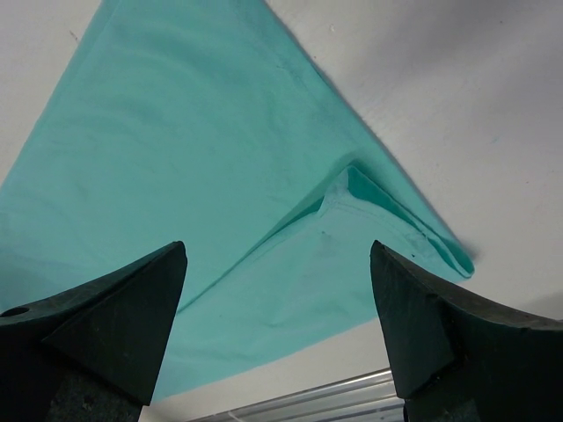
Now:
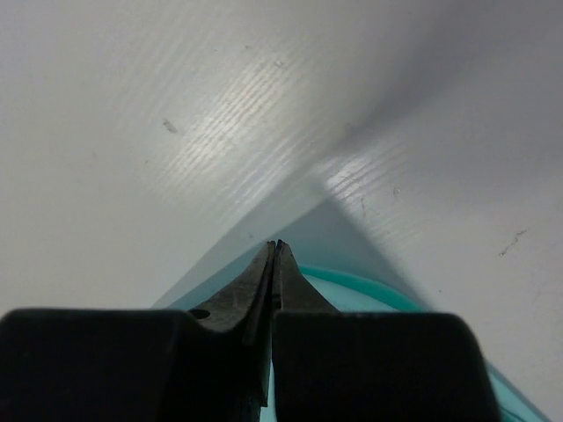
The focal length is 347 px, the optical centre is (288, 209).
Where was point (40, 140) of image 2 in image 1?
out of view
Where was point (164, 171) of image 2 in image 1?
out of view
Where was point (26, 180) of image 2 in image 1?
out of view
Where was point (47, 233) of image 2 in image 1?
out of view
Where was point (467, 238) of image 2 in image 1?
out of view
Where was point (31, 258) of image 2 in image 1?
out of view
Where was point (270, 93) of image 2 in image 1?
out of view
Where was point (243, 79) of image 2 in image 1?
out of view
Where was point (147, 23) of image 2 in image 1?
out of view
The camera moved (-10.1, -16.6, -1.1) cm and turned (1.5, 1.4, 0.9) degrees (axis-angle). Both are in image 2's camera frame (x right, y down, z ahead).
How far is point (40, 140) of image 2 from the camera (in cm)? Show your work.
In image 1: out of view, so can't triangulate
Estimated depth ≈ 19.0 cm
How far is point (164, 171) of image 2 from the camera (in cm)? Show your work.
In image 1: out of view, so can't triangulate
Estimated depth ≈ 18.6 cm
